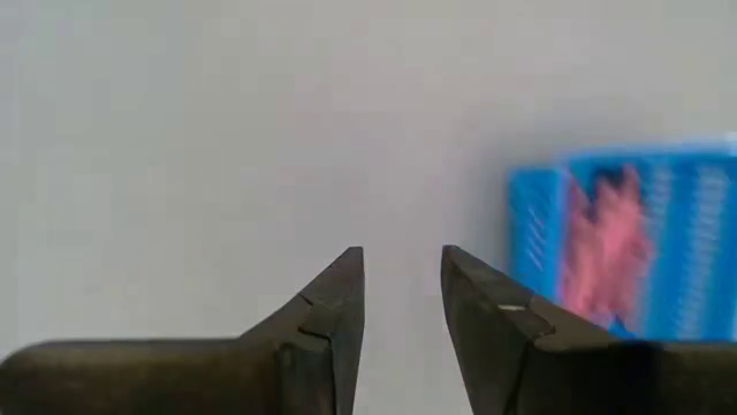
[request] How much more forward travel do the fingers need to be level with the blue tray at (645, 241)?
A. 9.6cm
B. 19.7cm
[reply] A.
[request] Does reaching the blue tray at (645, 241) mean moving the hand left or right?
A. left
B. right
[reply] B.
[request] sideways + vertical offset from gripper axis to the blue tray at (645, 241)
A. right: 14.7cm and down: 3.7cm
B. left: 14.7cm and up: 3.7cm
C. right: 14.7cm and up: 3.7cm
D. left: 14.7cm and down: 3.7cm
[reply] A.
